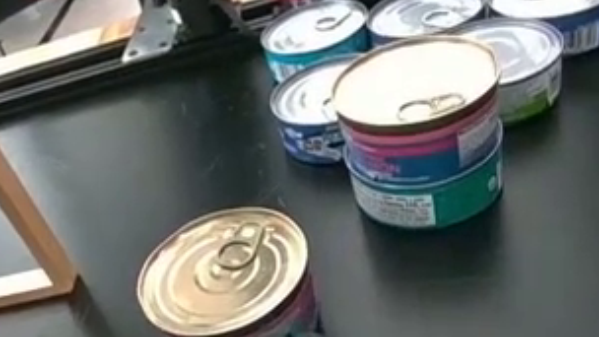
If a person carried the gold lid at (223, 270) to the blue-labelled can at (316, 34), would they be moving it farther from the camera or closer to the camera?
Farther

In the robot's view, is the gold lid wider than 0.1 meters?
Nope

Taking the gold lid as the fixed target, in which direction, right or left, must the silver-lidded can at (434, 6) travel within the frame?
Left

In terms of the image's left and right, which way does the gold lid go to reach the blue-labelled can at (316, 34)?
Right

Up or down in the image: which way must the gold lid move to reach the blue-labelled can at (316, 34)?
Up

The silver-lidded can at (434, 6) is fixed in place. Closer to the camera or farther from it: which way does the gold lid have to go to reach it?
Farther

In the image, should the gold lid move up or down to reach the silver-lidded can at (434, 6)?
Up

